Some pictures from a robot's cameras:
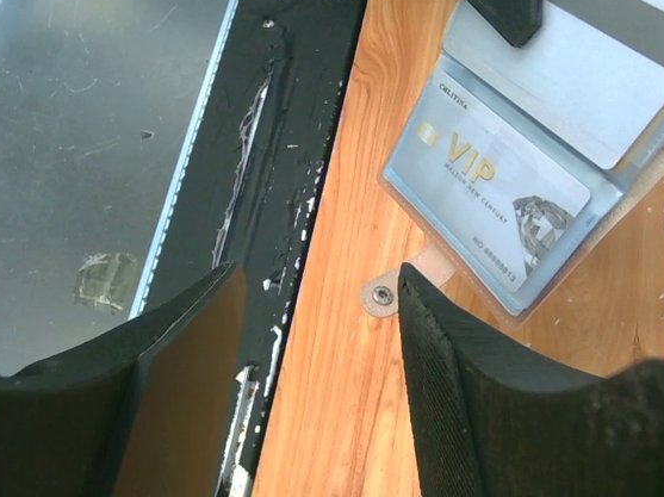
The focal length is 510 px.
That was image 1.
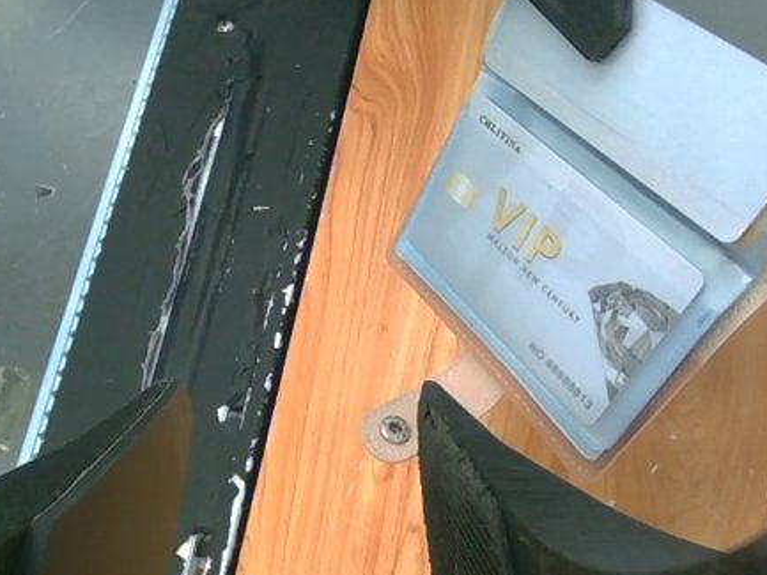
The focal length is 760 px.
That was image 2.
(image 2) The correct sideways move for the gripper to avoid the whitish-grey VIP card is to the left.
